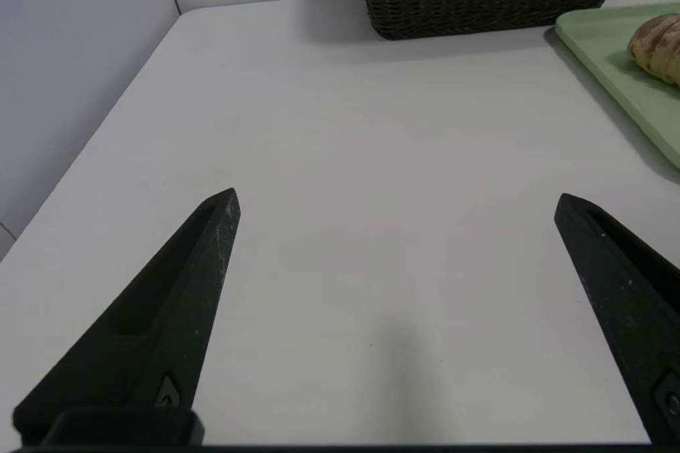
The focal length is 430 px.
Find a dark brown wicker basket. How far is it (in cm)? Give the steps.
Pixel: (424, 5)
Opposite edges: (367, 7), (596, 7)
Span in pixels = 596 − 367 = 229 px
Actual span ≈ 23.2 cm
Distance from the camera = focal length × actual span ÷ span in pixels = 430 × 23.2 ÷ 229 = 43.6 cm
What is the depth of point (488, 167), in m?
0.288
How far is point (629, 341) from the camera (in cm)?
9.0
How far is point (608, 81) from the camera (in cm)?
33.0
